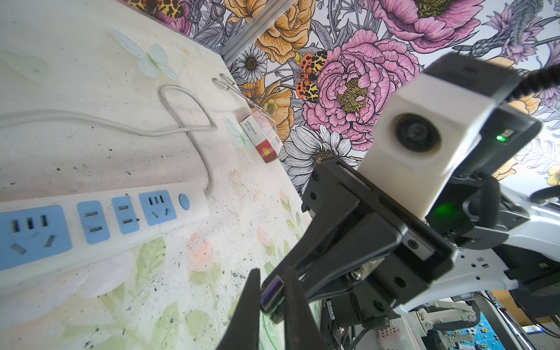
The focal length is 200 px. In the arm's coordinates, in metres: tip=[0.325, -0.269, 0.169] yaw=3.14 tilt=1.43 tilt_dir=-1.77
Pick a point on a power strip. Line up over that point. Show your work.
Power strip: pixel (90, 224)
Spot straight below the gripper: (107, 334)
Offset right in the image ≈ -0.059 m
Offset up in the image ≈ 0.056 m
Image right, in the arm's axes = (cos(yaw), sin(yaw)) = (cos(3.14), sin(3.14)) = (-1.000, 0.002)
Image up, in the arm's axes = (-sin(yaw), cos(yaw)) = (-0.002, -1.000)
Move = offset right · image right + offset up · image up = -0.059 · (-1.000, 0.002) + 0.056 · (-0.002, -1.000) = (0.059, -0.056) m
Goal = tip + move = (0.325, -0.269) + (0.059, -0.056) = (0.384, -0.325) m
Distance to move = √(0.059² + (-0.056)²) = 0.081 m
Lined up already (within 0.02 m)? 0.081 ≥ 0.02, so no
